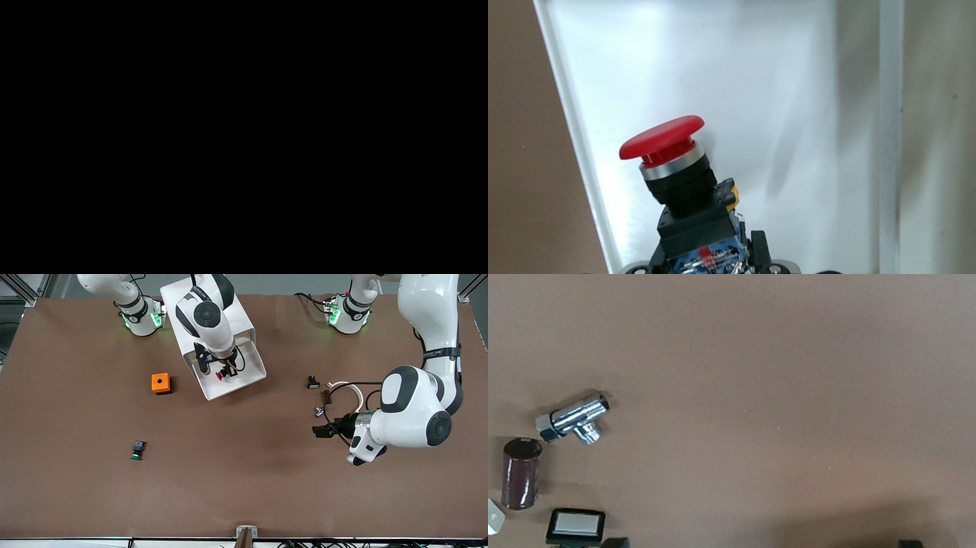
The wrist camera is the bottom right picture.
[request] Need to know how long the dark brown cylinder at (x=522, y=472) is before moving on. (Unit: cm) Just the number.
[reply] 6.8
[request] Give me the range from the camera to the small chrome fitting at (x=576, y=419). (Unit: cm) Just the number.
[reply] 38.5
